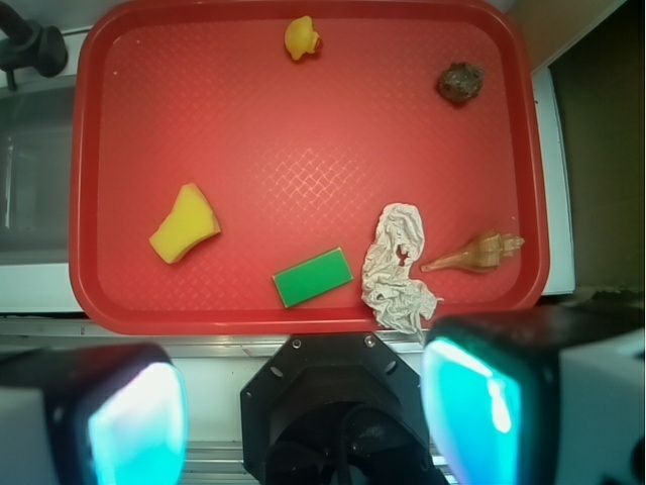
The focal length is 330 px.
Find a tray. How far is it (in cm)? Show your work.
Position in the image: (100, 152)
Edges: (72, 167), (540, 167)
Apparent size = 540 - 72 = 468 px
Real size ≈ 41.3 cm
Distance = focal length * real size / apparent size = 330 * 41.3 / 468 = 29.1 cm
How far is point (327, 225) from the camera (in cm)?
29.1
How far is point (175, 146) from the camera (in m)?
0.293
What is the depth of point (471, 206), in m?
0.294
